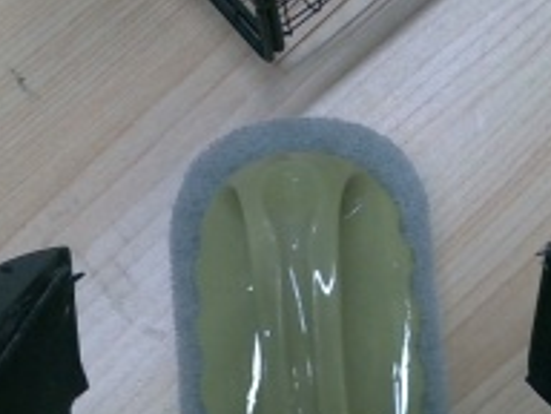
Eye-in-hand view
Question: Does the point at (279, 314) lie farther from the camera than the point at (162, 102)? Yes or no?
Answer: no

Question: Tell me how far into the scene the point at (319, 291) sits, measured from the camera.
Answer: 15.5 centimeters

Question: Which one is deeper in the image, the point at (167, 242) or the scrubber at (311, 346)?
Answer: the point at (167, 242)

Question: I need the actual distance from the point at (167, 242) to the scrubber at (311, 346), not the on-screen one.
Answer: 7.7 centimeters

Question: distance from camera to the point at (101, 58)?
Answer: 22.4 centimeters

Question: how far away is the point at (360, 113) from the camera in this shot
Answer: 21.3 centimeters

Question: Estimate depth: the point at (529, 79).
Answer: 21.0 centimeters

